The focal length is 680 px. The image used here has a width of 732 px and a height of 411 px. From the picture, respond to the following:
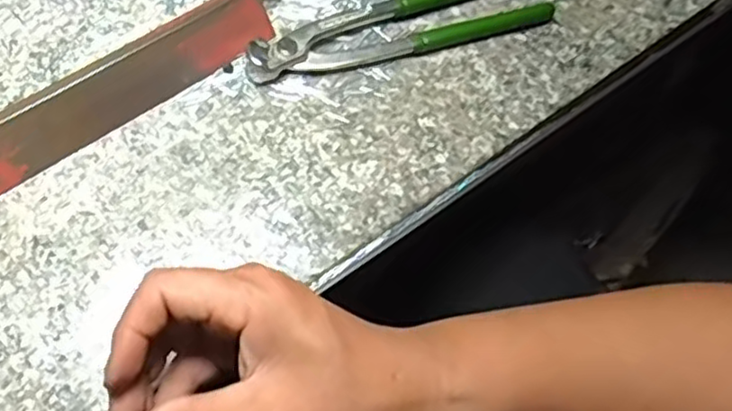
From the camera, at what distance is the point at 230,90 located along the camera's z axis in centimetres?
40.4

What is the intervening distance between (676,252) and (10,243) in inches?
48.18

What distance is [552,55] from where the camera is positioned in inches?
17.93

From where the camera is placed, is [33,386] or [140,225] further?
[140,225]

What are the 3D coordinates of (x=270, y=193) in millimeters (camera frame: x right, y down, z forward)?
(-53, -6, 377)

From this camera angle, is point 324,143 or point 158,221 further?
point 324,143

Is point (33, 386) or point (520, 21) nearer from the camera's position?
point (33, 386)

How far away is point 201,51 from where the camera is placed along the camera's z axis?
0.398 m

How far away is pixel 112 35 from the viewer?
0.407 metres

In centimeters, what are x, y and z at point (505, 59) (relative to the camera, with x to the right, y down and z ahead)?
(8.4, -9.3, 44.9)

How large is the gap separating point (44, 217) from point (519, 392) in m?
0.243

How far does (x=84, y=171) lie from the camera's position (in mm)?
362

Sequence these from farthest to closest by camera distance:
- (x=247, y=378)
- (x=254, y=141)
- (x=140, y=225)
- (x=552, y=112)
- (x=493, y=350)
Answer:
(x=552, y=112)
(x=254, y=141)
(x=140, y=225)
(x=493, y=350)
(x=247, y=378)

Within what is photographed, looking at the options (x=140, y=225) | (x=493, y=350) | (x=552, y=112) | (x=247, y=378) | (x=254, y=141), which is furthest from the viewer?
(x=552, y=112)

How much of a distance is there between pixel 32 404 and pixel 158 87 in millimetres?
186

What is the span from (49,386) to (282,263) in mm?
130

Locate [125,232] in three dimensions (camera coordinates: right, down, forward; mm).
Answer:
(-129, 16, 352)

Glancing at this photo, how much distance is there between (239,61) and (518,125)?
0.169m

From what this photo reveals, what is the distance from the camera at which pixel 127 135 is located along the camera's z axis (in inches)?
14.86

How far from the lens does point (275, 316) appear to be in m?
0.251

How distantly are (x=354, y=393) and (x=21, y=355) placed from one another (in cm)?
17.2

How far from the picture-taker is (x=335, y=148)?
0.400 m

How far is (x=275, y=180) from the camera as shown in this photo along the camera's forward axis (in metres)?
0.382
